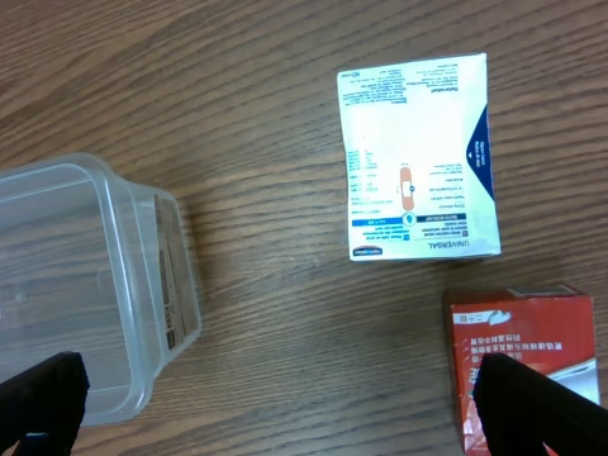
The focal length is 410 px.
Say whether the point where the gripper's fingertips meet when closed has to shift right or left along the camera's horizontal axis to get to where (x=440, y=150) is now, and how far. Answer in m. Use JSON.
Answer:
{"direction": "right", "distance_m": 0.081}

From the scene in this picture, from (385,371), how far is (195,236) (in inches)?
6.25

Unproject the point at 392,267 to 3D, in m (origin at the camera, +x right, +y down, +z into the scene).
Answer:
(0.056, 0.026, 0.271)

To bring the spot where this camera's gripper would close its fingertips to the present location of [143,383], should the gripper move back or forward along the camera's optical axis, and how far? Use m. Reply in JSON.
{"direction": "forward", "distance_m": 0.100}

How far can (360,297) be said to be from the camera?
0.274 meters

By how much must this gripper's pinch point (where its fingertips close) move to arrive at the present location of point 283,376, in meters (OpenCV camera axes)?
(-0.008, 0.068, 0.189)

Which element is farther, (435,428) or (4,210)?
(4,210)

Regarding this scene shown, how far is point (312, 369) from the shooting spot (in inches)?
11.03

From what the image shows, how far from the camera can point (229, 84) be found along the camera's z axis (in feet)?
0.934

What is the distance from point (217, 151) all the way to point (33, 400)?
0.231 meters

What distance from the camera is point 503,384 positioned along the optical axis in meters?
0.086

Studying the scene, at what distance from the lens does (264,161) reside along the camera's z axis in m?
0.282

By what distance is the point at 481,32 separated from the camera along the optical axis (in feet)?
0.853

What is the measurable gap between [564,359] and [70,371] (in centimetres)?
23.9

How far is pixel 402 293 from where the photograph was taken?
270 mm

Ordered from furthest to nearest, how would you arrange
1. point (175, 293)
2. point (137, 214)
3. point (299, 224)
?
point (299, 224), point (175, 293), point (137, 214)

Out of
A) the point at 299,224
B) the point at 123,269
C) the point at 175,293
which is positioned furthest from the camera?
the point at 299,224

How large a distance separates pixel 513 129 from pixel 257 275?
187mm

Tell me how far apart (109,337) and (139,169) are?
0.130 meters

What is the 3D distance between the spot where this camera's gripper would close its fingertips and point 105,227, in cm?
13.7

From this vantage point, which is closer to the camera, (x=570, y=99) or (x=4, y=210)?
(x=570, y=99)

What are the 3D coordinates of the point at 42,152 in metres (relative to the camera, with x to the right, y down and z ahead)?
(-0.206, -0.059, 0.308)

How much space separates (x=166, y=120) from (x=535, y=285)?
0.877ft

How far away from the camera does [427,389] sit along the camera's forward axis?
0.269 m

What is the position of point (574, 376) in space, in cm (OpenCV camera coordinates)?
(14.3, 7.9, 22.7)

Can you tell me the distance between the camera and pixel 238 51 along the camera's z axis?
0.283 m

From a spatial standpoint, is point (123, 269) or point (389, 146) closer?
point (123, 269)
